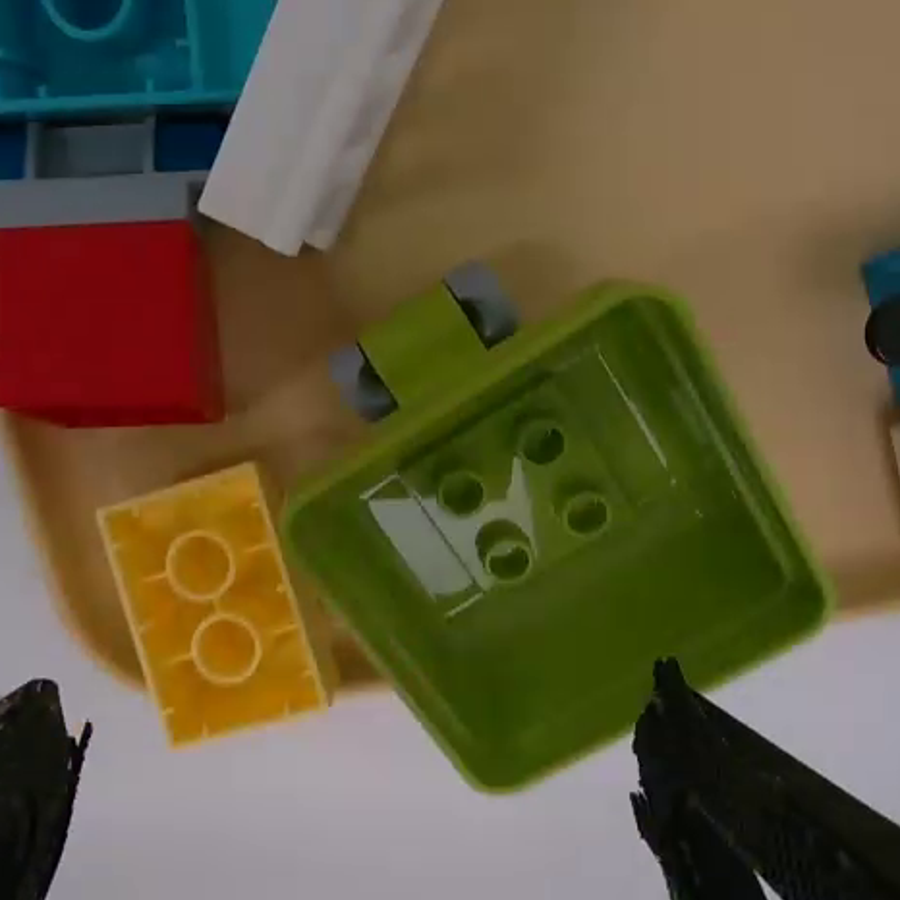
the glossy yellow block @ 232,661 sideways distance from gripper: 2.1 centimeters left
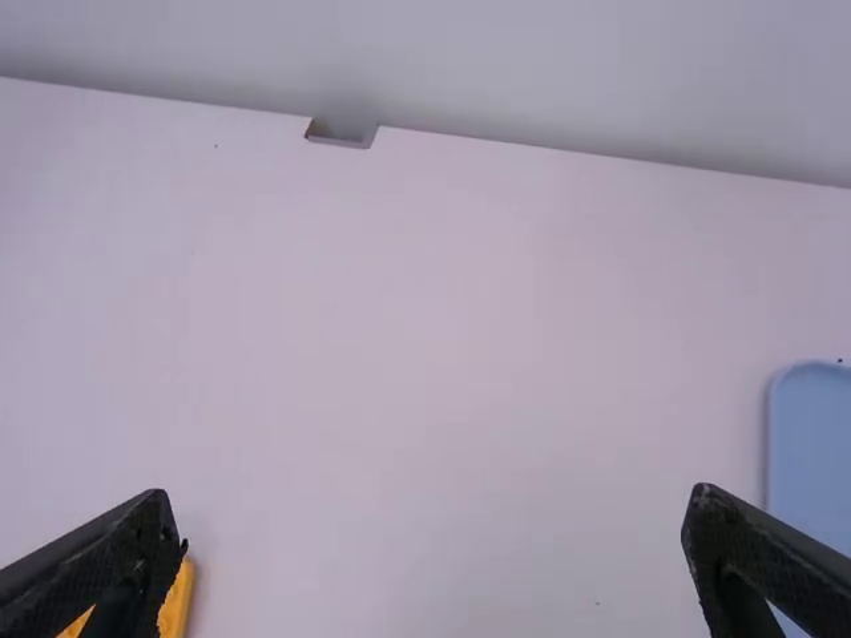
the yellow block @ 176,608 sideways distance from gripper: 14.1 centimeters left
